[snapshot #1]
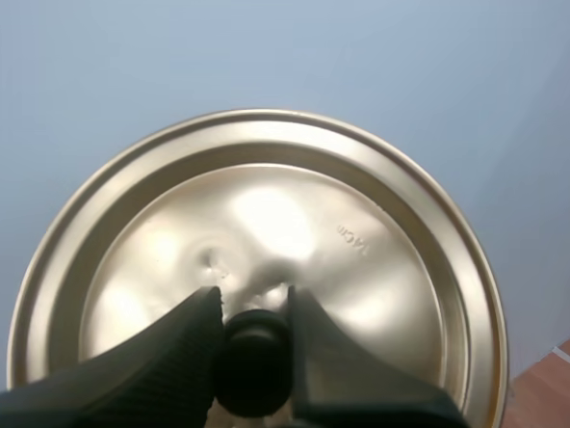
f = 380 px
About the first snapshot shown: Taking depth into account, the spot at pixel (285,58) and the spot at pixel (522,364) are 60.3 cm apart.
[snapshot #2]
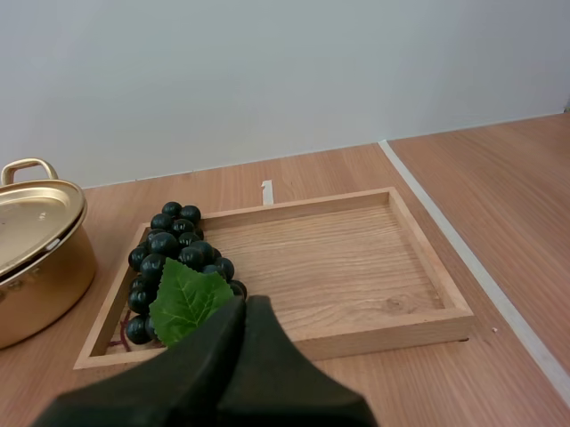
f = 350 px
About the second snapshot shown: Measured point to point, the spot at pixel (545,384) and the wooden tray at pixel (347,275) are 13.9 cm apart.
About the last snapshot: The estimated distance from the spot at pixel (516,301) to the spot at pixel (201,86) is 39.2 cm.
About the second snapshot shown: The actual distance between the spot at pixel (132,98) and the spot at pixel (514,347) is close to 45.8 cm.
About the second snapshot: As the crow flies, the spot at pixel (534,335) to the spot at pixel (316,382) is 23.3 cm.
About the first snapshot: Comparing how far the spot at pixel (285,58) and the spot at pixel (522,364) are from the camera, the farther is the spot at pixel (522,364).
